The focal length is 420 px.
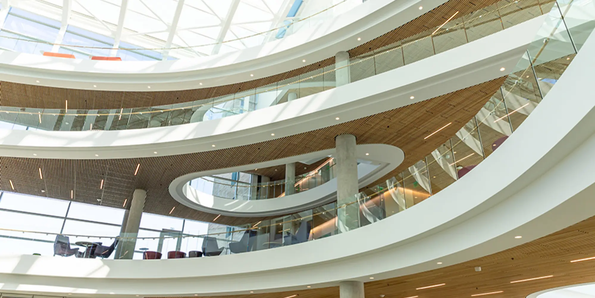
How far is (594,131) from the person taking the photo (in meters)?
3.46

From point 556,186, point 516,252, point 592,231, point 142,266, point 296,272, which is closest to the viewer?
point 556,186

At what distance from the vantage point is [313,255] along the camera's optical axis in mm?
8469

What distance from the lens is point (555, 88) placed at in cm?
383

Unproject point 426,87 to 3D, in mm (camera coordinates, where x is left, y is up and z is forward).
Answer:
(-2589, 1233, 8359)

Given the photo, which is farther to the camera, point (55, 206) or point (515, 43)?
point (55, 206)

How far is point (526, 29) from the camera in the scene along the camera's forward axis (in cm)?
721

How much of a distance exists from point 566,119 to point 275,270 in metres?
6.82

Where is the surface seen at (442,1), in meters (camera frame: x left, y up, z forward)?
(-3.27, 3.32, 9.39)

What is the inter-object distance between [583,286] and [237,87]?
15246 mm

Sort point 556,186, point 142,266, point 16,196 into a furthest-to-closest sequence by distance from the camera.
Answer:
point 16,196, point 142,266, point 556,186

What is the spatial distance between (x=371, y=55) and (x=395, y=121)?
166 centimetres

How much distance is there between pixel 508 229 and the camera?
16.3ft

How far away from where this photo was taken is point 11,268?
10.3 m

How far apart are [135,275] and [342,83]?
701cm

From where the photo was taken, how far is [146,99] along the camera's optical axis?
14.4m

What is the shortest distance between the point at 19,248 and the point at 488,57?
461 inches

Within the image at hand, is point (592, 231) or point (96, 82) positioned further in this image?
point (96, 82)

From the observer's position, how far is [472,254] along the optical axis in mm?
6129

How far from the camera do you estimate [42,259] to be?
10484mm

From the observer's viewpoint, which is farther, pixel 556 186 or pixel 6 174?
pixel 6 174

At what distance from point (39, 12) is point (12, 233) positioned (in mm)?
10599

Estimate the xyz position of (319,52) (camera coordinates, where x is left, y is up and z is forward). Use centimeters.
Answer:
(-61, 263, 1135)
